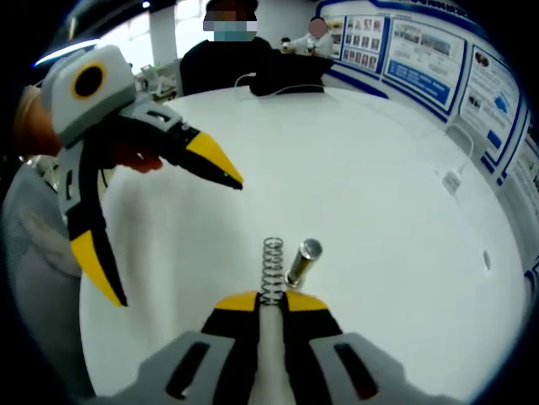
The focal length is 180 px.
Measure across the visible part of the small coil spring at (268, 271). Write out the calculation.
Real span ≈ 1.6 cm
Edge pixels: (261, 271), (282, 272)
Span in the image = √((282 − 261)² + (272 − 271)²) = 21 px
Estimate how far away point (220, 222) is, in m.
0.160
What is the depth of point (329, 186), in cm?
19.3
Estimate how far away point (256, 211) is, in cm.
16.9
